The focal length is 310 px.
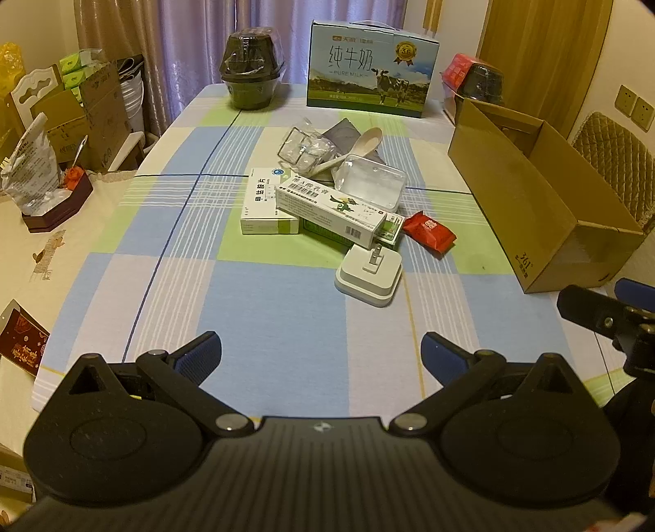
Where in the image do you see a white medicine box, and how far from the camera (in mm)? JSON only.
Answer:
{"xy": [266, 206], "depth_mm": 370}

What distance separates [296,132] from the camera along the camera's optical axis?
17.39 inches

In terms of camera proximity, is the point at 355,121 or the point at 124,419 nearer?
the point at 124,419

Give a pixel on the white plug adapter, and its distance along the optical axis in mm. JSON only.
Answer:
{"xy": [368, 275], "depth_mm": 306}

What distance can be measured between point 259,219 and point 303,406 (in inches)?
8.53

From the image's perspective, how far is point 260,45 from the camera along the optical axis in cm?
49.1

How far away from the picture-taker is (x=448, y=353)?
10.9 cm

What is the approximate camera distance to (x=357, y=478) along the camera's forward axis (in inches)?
1.75

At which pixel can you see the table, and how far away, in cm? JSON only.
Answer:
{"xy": [262, 310], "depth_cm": 30.3}

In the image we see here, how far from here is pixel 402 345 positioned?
0.945ft

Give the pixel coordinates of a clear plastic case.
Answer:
[370, 183]

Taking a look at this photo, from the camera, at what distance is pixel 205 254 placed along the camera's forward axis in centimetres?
34.4

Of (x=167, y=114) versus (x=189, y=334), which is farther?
(x=167, y=114)

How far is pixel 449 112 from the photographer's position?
662 millimetres

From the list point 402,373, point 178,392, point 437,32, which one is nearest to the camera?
point 178,392

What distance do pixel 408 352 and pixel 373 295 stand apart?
2.69 inches

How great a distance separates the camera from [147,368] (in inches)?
3.07

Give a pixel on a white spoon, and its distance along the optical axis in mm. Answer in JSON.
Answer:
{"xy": [360, 145], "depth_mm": 390}

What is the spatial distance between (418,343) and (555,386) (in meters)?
0.226

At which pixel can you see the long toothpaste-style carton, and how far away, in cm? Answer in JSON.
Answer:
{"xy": [329, 206], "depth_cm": 32.8}

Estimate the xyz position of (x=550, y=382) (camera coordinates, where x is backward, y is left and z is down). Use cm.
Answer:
(-7.1, -7.3, 3.9)

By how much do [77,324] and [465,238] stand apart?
511 millimetres

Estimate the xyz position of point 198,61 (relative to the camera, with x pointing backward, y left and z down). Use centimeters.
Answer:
(-126.4, 65.2, -104.2)
